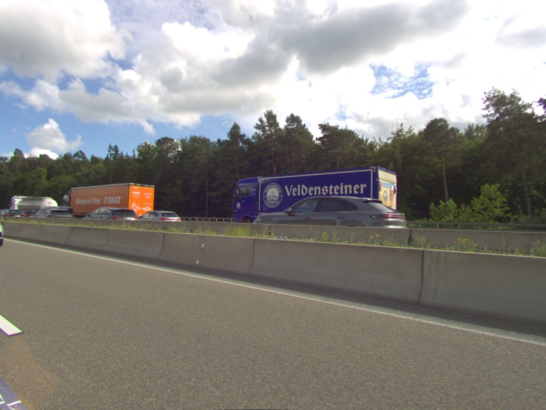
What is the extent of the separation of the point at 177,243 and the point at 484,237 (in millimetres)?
7020

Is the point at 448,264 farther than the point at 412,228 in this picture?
No

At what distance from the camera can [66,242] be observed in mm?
13843

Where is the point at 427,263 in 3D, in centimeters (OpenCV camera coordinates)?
(234, 86, 529)

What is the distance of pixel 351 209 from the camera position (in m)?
9.21

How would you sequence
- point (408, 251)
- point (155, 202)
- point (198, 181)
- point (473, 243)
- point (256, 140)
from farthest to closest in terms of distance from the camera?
point (198, 181) → point (256, 140) → point (155, 202) → point (473, 243) → point (408, 251)

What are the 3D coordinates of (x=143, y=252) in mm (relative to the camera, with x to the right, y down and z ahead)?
(-3928, 1390, 10157)

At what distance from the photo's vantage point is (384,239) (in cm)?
700

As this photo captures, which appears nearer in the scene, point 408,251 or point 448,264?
point 448,264

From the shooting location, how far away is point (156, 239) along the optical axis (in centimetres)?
985

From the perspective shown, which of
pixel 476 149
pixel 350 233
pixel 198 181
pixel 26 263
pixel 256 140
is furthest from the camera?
pixel 198 181

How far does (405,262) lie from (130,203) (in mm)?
28797

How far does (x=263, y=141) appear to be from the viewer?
203ft

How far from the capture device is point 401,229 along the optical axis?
6.84m

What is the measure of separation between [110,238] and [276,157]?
5106 cm

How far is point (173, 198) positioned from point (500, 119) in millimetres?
61636

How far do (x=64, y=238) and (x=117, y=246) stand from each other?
4725mm

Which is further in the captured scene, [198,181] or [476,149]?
[198,181]

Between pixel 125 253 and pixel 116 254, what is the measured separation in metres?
0.48

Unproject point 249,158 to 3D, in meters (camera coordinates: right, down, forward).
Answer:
(-4.37, -8.36, 63.29)

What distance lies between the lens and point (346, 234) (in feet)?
24.4

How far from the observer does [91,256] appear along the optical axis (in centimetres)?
1090

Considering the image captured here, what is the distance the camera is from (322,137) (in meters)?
54.6
